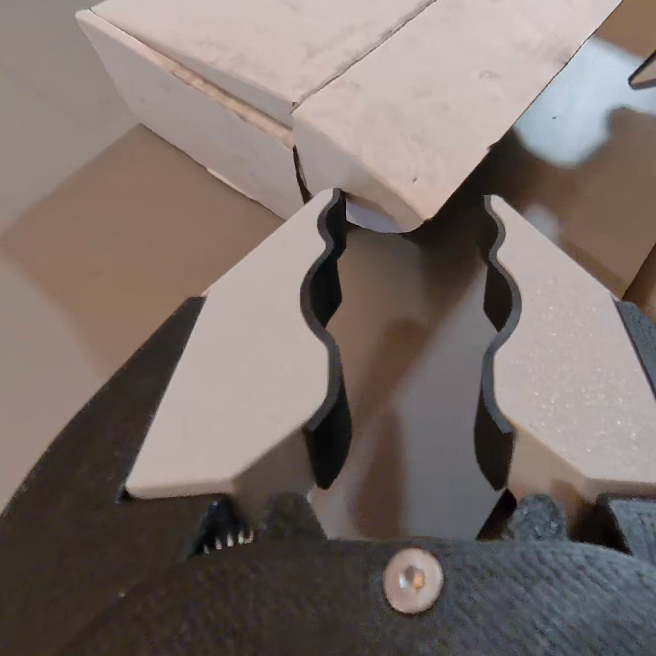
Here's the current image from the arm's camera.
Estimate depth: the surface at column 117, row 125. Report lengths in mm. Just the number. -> 227
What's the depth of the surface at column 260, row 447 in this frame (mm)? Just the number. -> 73
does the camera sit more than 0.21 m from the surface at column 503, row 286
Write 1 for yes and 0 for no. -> 0
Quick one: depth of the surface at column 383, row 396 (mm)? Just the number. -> 170
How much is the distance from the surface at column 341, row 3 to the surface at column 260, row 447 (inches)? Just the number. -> 6.1
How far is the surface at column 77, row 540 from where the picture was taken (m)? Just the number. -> 0.069
